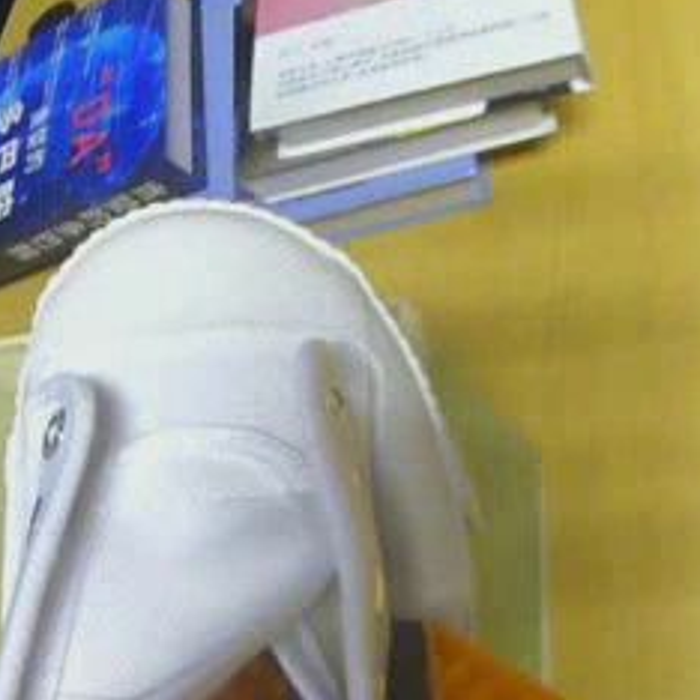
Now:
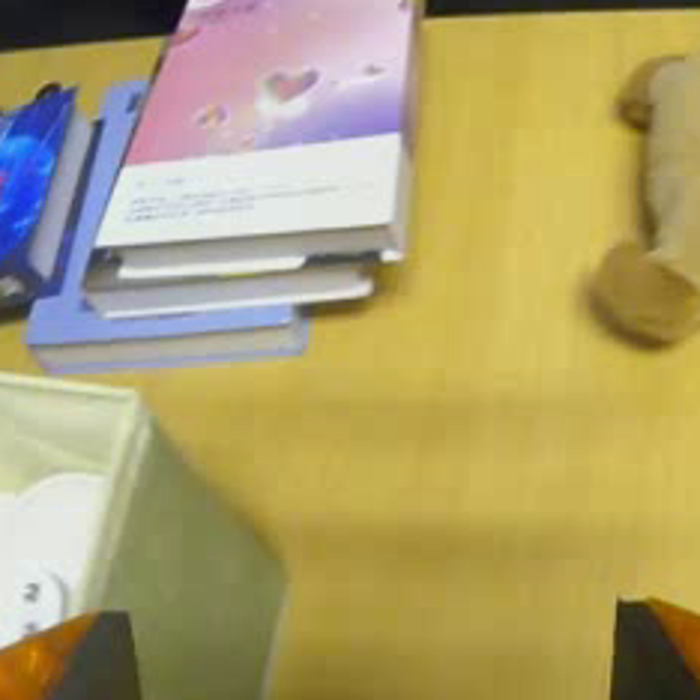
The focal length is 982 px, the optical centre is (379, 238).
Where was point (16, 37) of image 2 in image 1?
out of view
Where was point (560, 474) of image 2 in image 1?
out of view
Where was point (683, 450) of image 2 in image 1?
out of view
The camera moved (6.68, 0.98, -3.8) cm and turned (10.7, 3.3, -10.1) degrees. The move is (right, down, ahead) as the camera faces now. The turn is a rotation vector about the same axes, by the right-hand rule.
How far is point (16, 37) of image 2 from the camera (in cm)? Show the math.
Same point in image 1: out of view, so can't triangulate
Estimated depth ≈ 88.6 cm
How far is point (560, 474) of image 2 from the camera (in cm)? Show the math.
Same point in image 1: out of view, so can't triangulate
Estimated depth ≈ 44.4 cm
